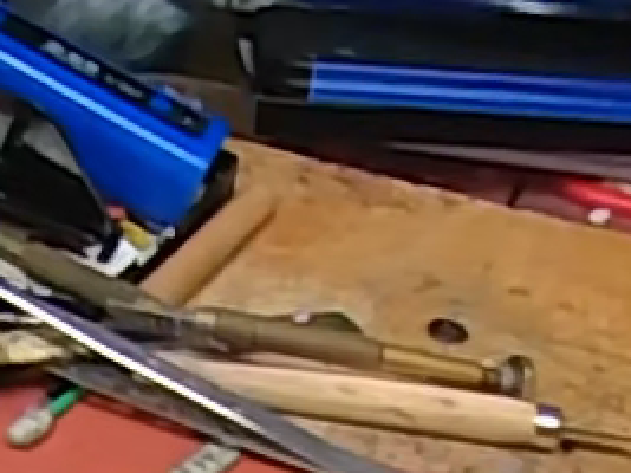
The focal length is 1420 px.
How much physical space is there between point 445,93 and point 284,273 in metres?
0.120

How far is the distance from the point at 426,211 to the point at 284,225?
50 mm

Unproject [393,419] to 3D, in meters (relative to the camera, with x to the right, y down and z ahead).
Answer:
(0.018, 0.045, 0.366)

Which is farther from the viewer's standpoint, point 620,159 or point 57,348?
point 620,159

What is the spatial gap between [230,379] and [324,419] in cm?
2.6

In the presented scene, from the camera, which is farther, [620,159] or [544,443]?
[620,159]

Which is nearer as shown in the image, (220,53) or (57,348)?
(57,348)

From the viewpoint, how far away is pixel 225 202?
439 millimetres

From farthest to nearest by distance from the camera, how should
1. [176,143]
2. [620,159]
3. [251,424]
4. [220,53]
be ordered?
[220,53]
[620,159]
[176,143]
[251,424]

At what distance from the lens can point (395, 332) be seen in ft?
1.343

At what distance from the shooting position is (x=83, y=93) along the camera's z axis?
41.1 cm

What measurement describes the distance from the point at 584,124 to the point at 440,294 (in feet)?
0.403

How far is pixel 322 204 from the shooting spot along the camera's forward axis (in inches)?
18.17

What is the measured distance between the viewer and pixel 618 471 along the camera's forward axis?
1.203 feet

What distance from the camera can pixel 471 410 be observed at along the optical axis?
36.5 cm

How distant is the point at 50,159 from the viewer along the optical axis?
0.416 metres

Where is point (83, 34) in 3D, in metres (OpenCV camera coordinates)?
(-0.125, -0.109, 0.759)

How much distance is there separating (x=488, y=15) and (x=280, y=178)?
160 millimetres

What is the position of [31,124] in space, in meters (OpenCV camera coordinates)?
(-0.084, -0.033, 0.416)

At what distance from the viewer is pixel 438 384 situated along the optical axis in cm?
36.8

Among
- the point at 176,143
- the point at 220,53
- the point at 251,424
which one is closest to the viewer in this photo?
the point at 251,424

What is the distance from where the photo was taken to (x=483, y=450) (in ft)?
1.196

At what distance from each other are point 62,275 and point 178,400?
2.09 inches
